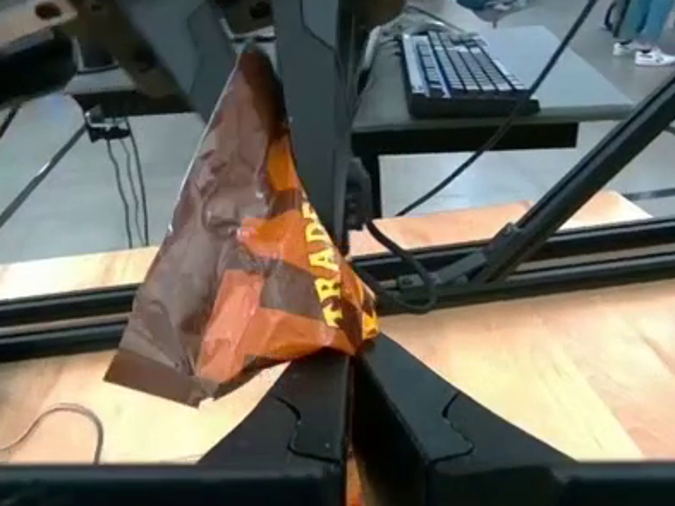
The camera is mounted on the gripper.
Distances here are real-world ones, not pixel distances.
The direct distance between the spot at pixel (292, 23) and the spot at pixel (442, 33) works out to 99.8cm.
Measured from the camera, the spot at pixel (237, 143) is 10.6cm away.
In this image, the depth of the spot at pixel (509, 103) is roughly 69.3cm.
